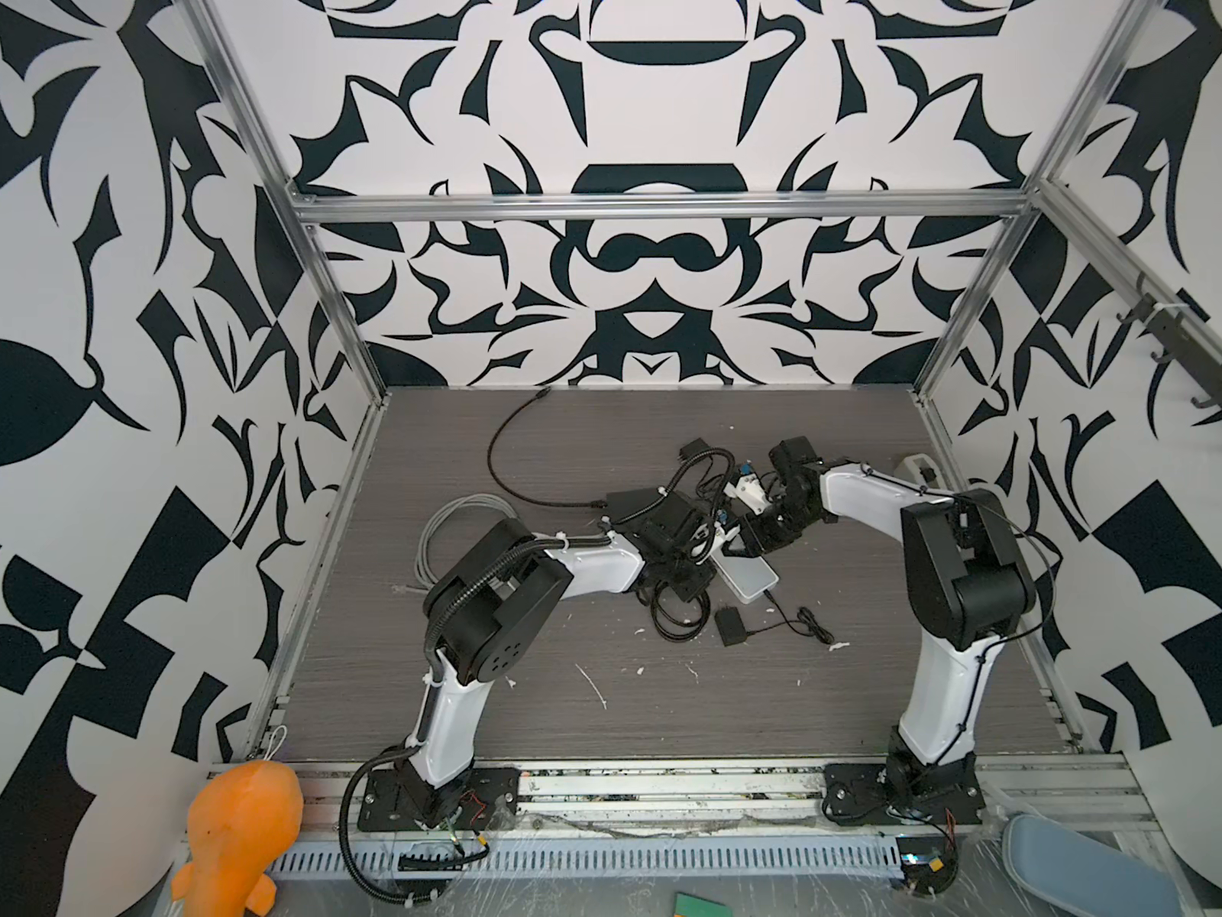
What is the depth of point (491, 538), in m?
0.559
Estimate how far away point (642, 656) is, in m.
0.878
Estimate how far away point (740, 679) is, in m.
0.859
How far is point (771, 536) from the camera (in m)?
0.884
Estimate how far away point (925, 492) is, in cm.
60.0
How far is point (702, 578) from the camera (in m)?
0.859
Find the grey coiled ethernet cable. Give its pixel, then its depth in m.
(436, 518), 1.016 m
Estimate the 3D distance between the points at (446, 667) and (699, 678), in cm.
44.0
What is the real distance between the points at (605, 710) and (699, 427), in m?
0.580
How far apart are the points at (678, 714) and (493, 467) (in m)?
0.559
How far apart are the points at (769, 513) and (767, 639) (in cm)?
19.4
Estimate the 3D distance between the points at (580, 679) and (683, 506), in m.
0.311
